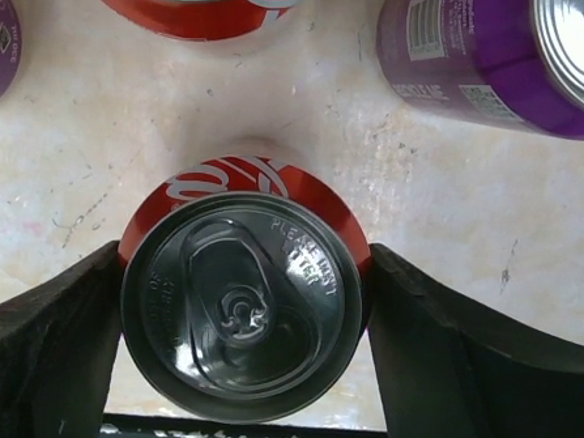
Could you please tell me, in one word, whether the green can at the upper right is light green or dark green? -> Purple
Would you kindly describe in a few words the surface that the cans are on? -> A pale, scuffed flat surface
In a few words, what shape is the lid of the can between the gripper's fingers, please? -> Round, like a disc
I want to know how far the upright red metal drink can at (242, 315) is from the camera. (in cm) -> 12.0 centimeters.
